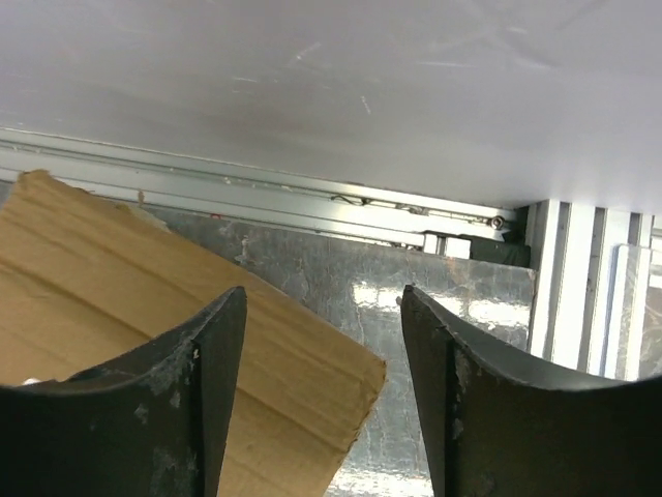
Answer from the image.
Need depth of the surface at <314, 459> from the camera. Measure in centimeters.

Roughly 16 centimeters.

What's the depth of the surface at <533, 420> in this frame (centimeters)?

Somewhere near 6 centimeters.

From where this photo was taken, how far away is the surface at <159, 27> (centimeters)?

15 centimeters, roughly.

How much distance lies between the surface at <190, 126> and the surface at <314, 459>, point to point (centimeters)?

Roughly 21 centimeters in a straight line.

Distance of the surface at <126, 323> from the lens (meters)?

Estimated at 0.16 meters.

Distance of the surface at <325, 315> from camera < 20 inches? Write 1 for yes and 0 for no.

1

